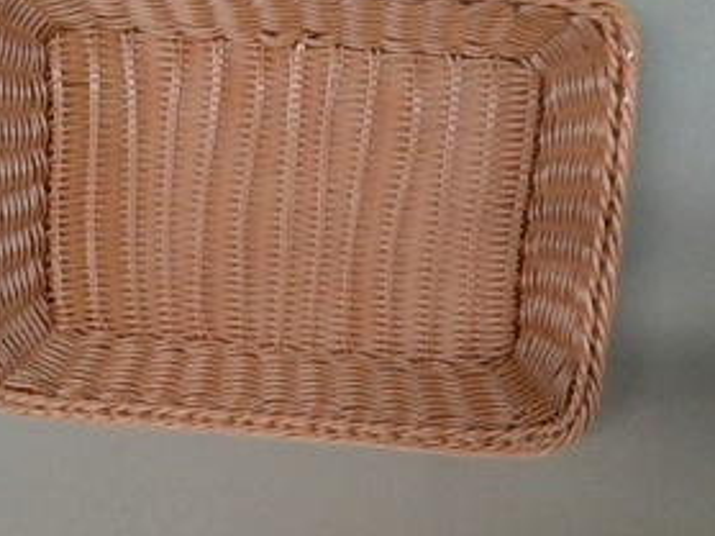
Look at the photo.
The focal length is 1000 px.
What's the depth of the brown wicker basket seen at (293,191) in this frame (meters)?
0.57 meters
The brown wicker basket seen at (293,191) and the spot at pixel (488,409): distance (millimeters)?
164 millimeters
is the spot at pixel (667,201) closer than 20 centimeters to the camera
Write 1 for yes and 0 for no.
0
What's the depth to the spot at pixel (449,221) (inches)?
23 inches
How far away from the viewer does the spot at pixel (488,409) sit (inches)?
22 inches
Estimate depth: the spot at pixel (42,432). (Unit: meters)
0.59 meters
